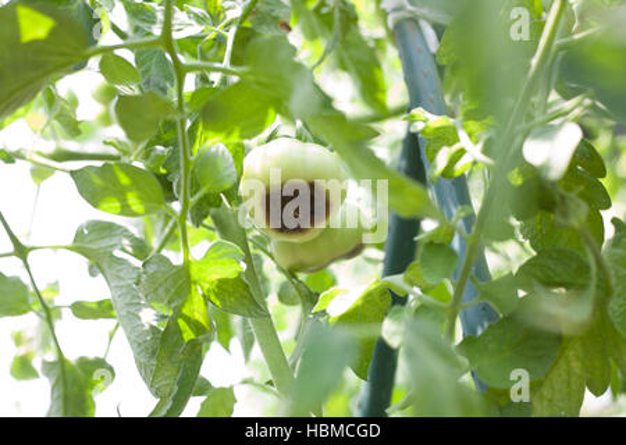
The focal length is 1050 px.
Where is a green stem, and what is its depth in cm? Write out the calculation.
Location: (260, 323)
Edges: (224, 207), (288, 398)
Apparent size = √((288 − 224)² + (398 − 207)²) = 201 px
Actual size ≈ 13.3 cm
Distance from the camera = focal length × actual size ÷ apparent size = 1050 × 13.3 ÷ 201 = 69.5 cm
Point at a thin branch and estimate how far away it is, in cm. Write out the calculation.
Location: (124, 46)
Edges: (84, 53), (162, 39)
Apparent size = √((162 − 84)² + (53 − 39)²) = 79 px
Actual size ≈ 3.9 cm
Distance from the camera = focal length × actual size ÷ apparent size = 1050 × 3.9 ÷ 79 = 51.8 cm
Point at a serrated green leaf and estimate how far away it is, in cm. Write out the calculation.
Location: (123, 289)
Edges: (93, 221), (150, 380)
Apparent size = √((150 − 93)² + (380 − 221)²) = 169 px
Actual size ≈ 10.1 cm
Distance from the camera = focal length × actual size ÷ apparent size = 1050 × 10.1 ÷ 169 = 62.8 cm
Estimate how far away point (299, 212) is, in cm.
67.8
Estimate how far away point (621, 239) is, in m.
0.568
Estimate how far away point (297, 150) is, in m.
0.642
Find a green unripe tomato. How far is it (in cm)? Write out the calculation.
Location: (292, 188)
Edges: (242, 177), (344, 198)
Apparent size = √((344 − 242)² + (198 − 177)²) = 104 px
Actual size ≈ 6.4 cm
Distance from the camera = focal length × actual size ÷ apparent size = 1050 × 6.4 ÷ 104 = 64.6 cm
